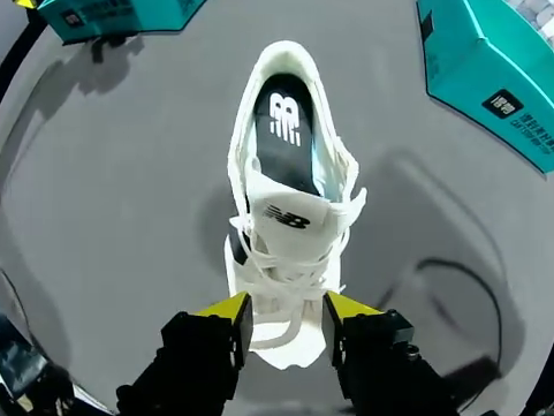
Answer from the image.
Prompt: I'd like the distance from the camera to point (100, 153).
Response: Around 26.9 cm.

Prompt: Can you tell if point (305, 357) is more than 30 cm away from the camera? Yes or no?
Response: No

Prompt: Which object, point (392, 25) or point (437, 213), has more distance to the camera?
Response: The farther one is point (392, 25).

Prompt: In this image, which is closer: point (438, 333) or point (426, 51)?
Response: Point (438, 333), it seems.

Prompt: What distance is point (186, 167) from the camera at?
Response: Around 26.8 cm.

